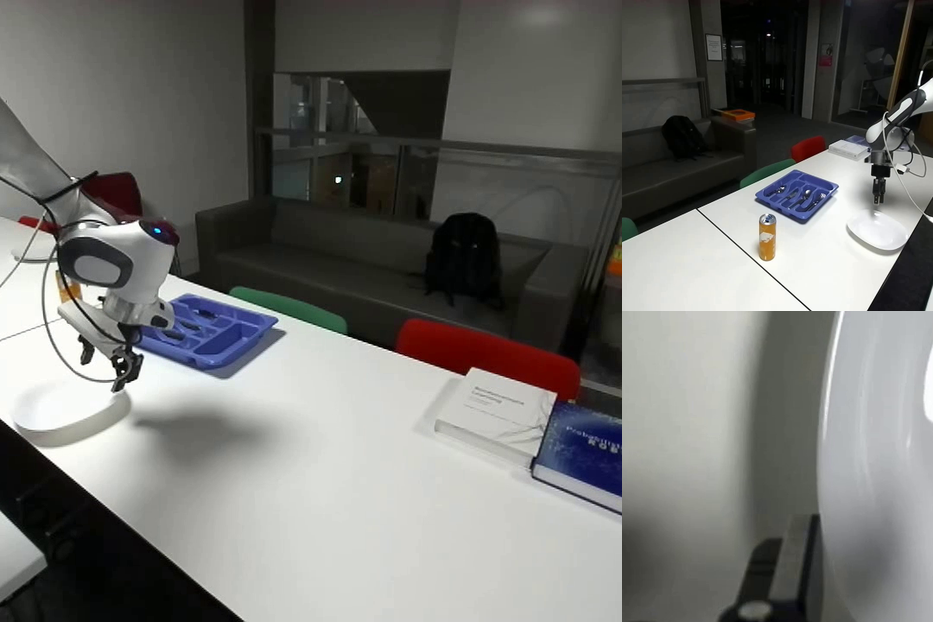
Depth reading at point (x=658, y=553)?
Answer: 0.225 meters from the camera.
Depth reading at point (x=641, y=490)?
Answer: 0.221 meters from the camera.
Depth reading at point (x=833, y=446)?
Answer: 0.199 meters from the camera.
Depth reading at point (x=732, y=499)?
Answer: 0.228 meters from the camera.
